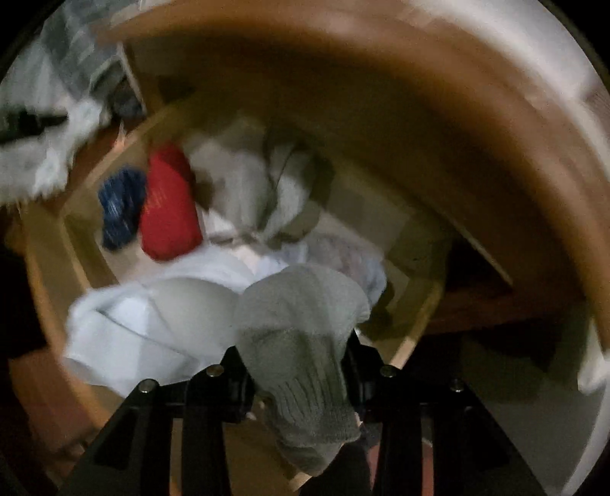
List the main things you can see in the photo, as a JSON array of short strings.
["black gripper", "grey knit garment", "white garment", "red rolled garment", "dark blue bundled garment", "grey bundled garment", "pale bundled fabric", "wooden drawer"]
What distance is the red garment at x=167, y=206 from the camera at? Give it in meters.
0.197 m
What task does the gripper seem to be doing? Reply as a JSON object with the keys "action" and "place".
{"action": "picking up or putting away a piece of clothing", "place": "an open drawer"}
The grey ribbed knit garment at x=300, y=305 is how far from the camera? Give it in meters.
0.102 m
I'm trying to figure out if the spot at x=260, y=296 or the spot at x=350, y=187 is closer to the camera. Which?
the spot at x=260, y=296
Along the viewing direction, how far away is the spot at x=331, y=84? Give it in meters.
0.066 m
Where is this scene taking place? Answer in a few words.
At an open wooden drawer
